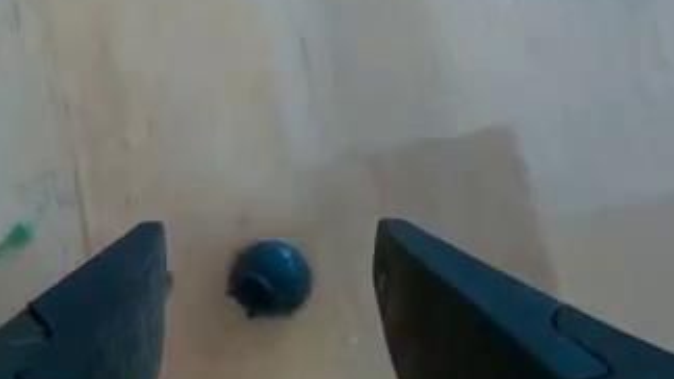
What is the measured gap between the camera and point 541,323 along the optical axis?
7.8 cm

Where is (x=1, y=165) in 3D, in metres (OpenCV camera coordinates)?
(-0.070, -0.005, 0.132)

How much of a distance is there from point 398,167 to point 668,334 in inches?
2.26

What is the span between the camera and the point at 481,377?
81mm

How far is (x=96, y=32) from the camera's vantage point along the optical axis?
0.446ft

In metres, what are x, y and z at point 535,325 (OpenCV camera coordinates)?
(0.020, 0.014, 0.077)

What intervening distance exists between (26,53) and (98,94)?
0.019 meters

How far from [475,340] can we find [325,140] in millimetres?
64

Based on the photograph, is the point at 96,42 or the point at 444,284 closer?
the point at 444,284

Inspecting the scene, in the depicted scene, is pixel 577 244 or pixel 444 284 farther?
pixel 577 244

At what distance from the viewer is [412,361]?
0.326 feet

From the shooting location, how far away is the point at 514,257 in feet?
0.452

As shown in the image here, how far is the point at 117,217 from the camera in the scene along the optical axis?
0.133 m

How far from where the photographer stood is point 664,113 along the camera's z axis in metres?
0.142

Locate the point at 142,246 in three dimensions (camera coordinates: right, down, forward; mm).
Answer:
(-27, 8, 92)

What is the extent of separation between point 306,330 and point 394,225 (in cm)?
3.5

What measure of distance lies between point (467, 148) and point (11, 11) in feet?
0.325

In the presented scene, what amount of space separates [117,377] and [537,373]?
42 millimetres

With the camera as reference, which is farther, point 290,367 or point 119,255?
point 290,367

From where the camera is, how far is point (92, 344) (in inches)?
2.54

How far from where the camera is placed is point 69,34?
13.6 cm
